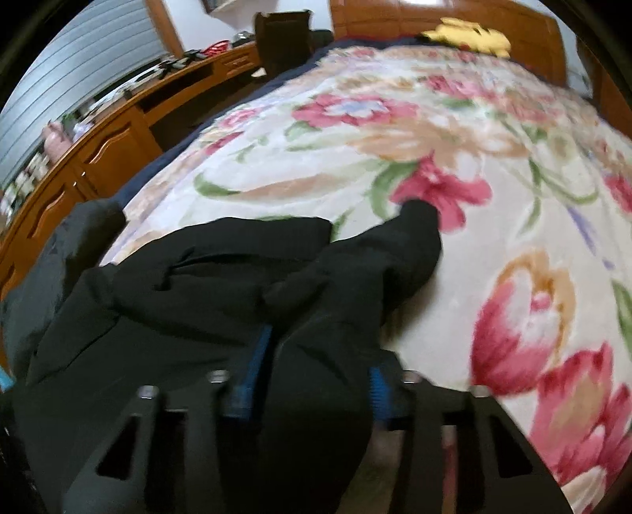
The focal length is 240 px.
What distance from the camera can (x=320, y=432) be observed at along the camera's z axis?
67 mm

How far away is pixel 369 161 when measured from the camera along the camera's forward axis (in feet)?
0.70

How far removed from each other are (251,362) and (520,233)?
189 mm

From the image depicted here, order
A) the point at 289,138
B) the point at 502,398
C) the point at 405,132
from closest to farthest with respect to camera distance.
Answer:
1. the point at 502,398
2. the point at 405,132
3. the point at 289,138

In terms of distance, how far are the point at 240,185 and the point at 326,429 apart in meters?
0.23

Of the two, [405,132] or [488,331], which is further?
[405,132]

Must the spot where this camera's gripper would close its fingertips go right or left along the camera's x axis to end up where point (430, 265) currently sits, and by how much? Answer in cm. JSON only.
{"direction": "right", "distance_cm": 6.3}

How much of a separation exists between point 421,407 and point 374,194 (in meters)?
0.16

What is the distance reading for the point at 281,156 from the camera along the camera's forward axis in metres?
0.26

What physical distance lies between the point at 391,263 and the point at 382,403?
67mm

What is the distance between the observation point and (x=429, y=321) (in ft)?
0.38

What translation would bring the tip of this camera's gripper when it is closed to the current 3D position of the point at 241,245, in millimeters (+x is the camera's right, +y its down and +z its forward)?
(-48, -52, 28)

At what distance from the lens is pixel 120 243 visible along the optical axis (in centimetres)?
26.0

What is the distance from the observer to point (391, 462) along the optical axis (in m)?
0.08

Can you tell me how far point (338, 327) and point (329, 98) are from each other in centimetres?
42.5

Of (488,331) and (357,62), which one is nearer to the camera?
(488,331)

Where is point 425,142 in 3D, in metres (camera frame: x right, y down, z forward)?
(0.122, -0.136, 0.218)

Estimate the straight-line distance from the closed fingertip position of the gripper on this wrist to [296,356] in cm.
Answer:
3.9

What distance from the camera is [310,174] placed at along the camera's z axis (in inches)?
8.62

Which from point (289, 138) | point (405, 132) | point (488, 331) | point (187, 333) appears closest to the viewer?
point (488, 331)

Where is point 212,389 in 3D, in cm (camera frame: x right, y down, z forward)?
(-3.3, 4.0, 7.0)

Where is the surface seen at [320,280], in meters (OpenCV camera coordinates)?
(0.004, 0.005, 0.116)

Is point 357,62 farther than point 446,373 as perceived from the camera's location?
Yes

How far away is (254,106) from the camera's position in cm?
50.0

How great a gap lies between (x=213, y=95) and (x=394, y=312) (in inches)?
55.90

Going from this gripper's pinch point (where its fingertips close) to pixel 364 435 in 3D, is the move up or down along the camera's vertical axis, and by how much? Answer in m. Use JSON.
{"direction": "down", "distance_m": 0.018}

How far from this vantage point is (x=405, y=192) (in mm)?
177
